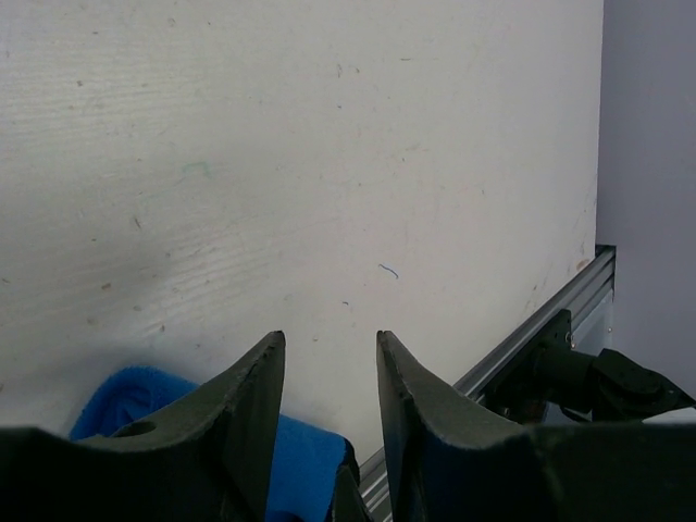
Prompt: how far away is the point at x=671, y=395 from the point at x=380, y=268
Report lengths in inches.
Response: approximately 12.1 inches

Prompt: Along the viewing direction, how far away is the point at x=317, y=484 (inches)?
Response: approximately 8.9 inches

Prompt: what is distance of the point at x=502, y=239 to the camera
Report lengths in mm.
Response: approximately 414 millimetres

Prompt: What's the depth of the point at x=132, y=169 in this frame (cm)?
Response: approximately 17.7 centimetres

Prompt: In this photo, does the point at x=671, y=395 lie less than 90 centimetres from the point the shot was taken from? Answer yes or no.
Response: yes

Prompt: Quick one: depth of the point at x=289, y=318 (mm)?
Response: approximately 246 millimetres

